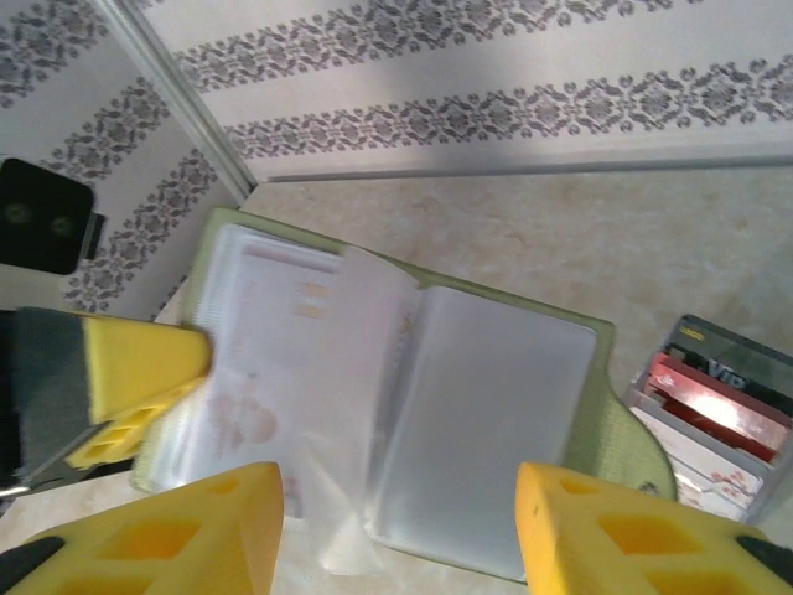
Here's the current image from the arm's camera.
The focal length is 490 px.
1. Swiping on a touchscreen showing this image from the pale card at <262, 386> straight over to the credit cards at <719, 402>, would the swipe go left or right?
Right.
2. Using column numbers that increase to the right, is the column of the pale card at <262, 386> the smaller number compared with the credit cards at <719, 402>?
Yes.
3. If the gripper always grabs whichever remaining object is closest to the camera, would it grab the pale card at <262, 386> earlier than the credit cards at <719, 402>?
Yes.
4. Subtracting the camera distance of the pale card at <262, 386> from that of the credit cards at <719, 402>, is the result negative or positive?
Positive.
